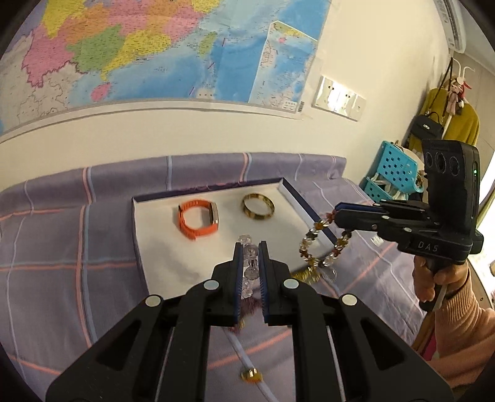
(1) Which side of the image has the map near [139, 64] in it, right or left?
Solution: Left.
(2) Of the left or right border of the picture, which does the map sit nearer to?
Solution: Left.
